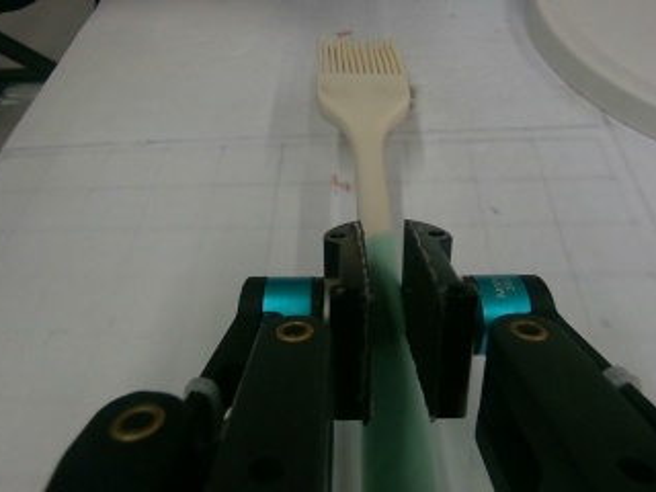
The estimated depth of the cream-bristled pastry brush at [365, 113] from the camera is 6.5 inches.
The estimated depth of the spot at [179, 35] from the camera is 9.0 inches.
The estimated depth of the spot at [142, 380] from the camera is 4.8 inches.
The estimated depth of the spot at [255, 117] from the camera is 7.3 inches.
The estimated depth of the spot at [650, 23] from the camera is 7.1 inches.
